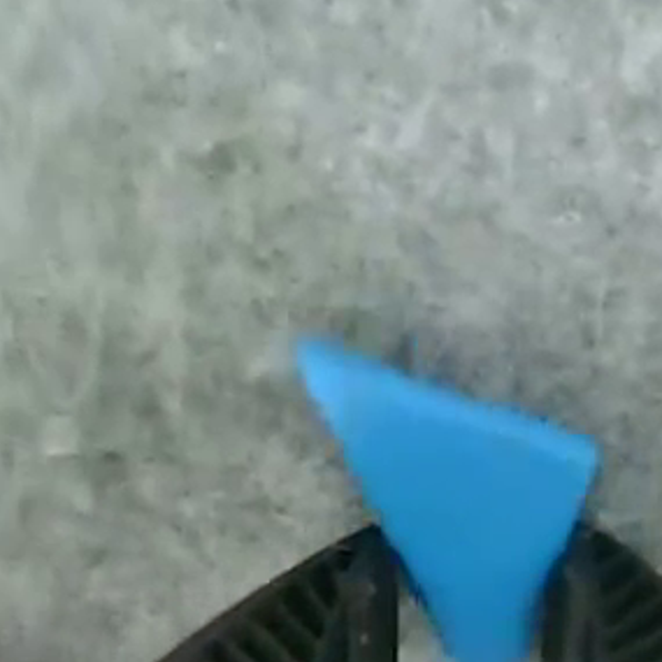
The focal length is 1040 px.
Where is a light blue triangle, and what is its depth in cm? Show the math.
Position in the image: (456, 470)
Opposite edges: (385, 538), (578, 435)
Span in pixels = sqrt((578 - 385)^2 + (538 - 435)^2) = 219 px
Actual span: about 2.4 cm
Depth = focal length * actual span / span in pixels = 1040 * 2.4 / 219 = 11.4 cm
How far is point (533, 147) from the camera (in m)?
0.11
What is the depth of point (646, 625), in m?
0.11
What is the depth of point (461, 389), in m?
0.12
